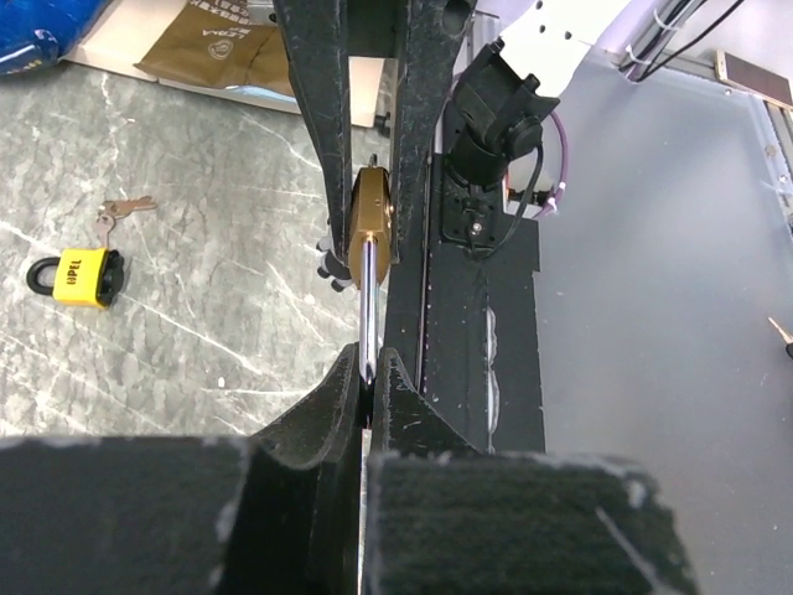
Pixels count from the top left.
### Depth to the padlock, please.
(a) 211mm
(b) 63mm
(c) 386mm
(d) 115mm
(c) 386mm

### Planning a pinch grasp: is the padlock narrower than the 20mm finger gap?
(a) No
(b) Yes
(a) No

